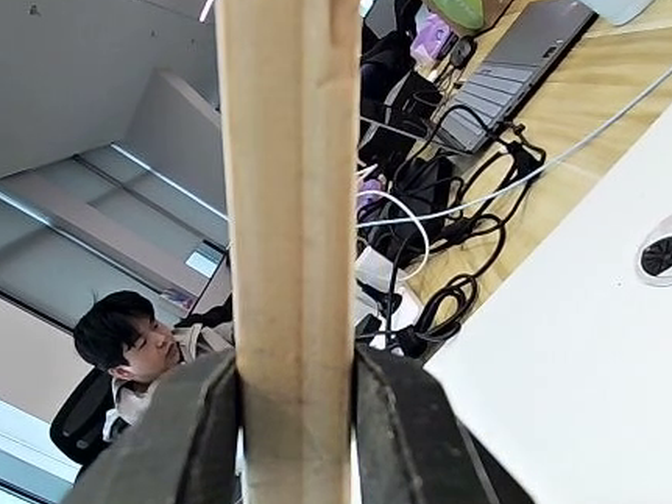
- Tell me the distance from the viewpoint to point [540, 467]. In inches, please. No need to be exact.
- 11 inches
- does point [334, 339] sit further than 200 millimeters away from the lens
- No
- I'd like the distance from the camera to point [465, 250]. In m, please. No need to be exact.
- 0.58 meters
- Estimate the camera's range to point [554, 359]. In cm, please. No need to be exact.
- 33 centimeters
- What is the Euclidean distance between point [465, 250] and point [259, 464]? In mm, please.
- 519 millimeters
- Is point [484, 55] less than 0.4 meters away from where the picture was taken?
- No
